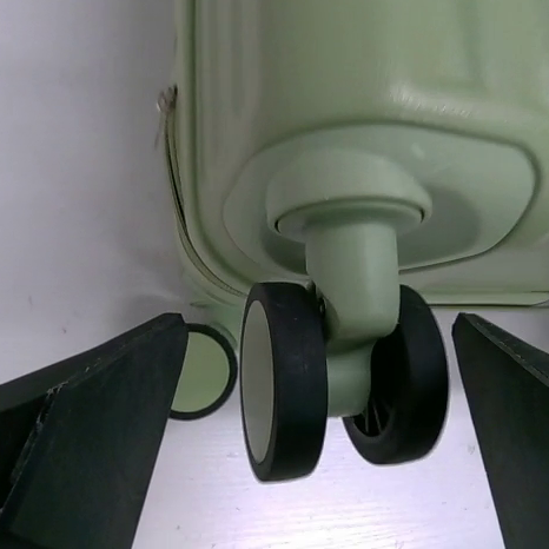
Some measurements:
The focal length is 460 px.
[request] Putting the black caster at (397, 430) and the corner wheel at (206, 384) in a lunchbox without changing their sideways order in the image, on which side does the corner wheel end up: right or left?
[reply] Left
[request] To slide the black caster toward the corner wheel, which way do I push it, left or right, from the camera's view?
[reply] Left
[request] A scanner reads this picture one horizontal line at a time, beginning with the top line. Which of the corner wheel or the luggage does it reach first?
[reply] The luggage
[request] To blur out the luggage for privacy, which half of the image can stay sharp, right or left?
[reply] Left
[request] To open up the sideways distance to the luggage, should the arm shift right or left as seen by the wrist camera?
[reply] Left
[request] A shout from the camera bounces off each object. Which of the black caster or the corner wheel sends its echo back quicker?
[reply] The black caster
